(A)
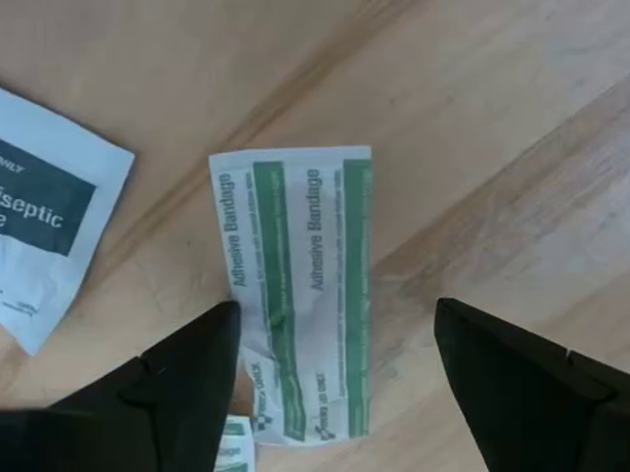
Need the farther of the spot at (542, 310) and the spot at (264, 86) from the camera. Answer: the spot at (542, 310)
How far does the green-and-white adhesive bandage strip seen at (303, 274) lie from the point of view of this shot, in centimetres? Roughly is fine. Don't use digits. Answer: ten centimetres
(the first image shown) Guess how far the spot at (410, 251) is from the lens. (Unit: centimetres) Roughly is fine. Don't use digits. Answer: ten centimetres
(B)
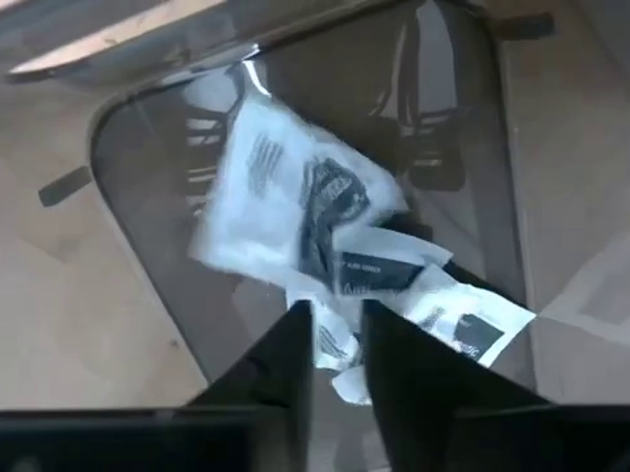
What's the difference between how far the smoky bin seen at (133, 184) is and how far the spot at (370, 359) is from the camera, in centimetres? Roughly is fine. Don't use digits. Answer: three centimetres
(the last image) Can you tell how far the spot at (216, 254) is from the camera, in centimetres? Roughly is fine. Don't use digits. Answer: twelve centimetres
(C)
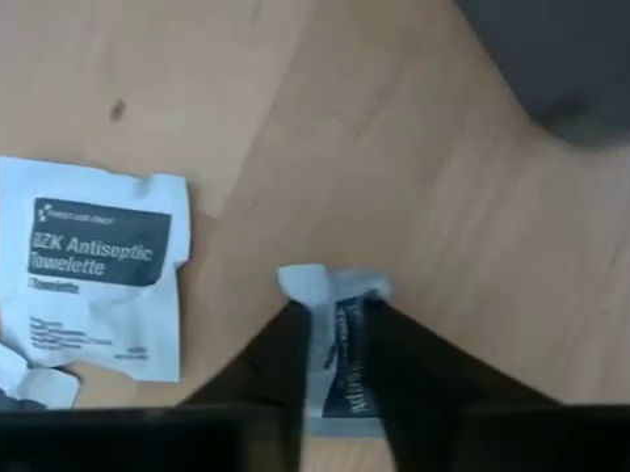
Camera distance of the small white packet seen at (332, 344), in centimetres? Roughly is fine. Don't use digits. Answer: ten centimetres
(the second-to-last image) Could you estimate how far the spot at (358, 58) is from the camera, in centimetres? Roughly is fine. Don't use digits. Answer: eleven centimetres
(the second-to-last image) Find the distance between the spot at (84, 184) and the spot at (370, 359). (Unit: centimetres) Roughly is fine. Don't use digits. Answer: ten centimetres
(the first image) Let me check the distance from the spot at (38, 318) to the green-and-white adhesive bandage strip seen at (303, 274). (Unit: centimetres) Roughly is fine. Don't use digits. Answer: six centimetres
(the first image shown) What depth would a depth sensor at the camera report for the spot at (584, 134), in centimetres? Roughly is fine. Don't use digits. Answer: nine centimetres
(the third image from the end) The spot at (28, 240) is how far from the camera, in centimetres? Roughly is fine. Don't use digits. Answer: nine centimetres
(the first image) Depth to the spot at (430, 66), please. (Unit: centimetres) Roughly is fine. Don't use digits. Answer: nine centimetres
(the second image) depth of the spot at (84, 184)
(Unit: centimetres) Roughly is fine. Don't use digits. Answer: thirteen centimetres
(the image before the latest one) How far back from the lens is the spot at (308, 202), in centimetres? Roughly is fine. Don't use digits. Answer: twelve centimetres
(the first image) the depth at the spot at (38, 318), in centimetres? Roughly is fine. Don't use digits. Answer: ten centimetres
